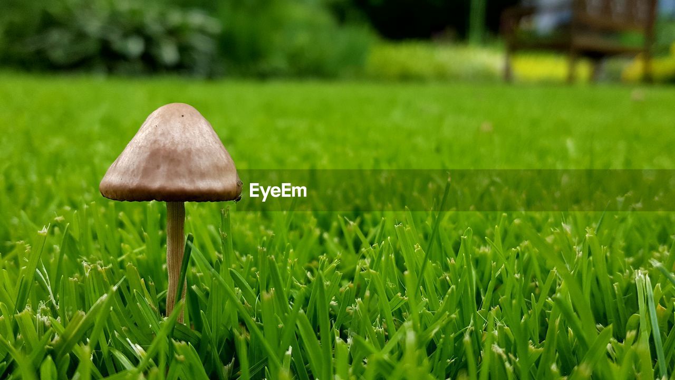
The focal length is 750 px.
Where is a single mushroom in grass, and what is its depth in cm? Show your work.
Location: (173, 173)
Endpoints: (167, 314), (177, 103)
Span in the image = sqrt((177 - 167)^2 + (314 - 103)^2) = 211 px
Actual span ≈ 5.8 cm
Depth = focal length * actual span / span in the image = 750 * 5.8 / 211 = 20.6 cm
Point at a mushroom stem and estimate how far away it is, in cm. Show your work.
Location: (175, 250)
Endpoints: (176, 202), (179, 321)
Span in the image = sqrt((179 - 176)^2 + (321 - 202)^2) = 119 px
Actual span ≈ 3.5 cm
Depth = focal length * actual span / span in the image = 750 * 3.5 / 119 = 22.1 cm
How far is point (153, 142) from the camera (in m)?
0.21
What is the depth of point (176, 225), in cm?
22.0
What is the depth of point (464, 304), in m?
0.23
